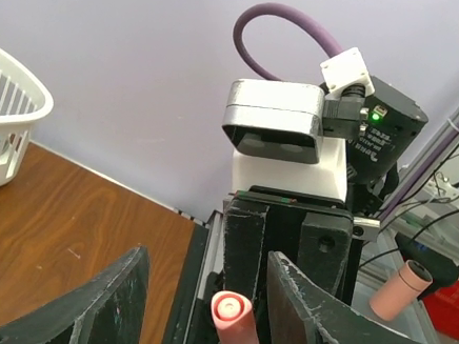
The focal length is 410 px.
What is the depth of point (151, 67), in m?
0.779
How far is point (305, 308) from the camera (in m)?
0.089
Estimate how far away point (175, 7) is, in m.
0.722
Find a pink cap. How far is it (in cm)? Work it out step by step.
Location: (230, 307)
Edge pixels: (217, 333), (255, 324)
Apparent span = sqrt((255 - 217)**2 + (333 - 324)**2) = 39 px
Physical span ~ 1.2 cm
Depth = focal length * physical span / apparent span = 410 * 1.2 / 39 = 12.6 cm
